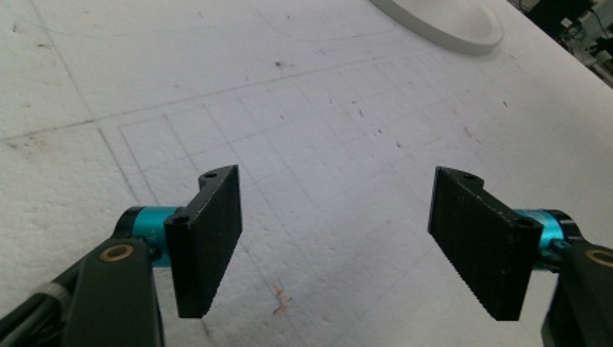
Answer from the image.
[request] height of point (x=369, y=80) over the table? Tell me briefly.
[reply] It's 0mm up.
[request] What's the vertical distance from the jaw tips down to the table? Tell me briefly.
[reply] I'd estimate 33mm.
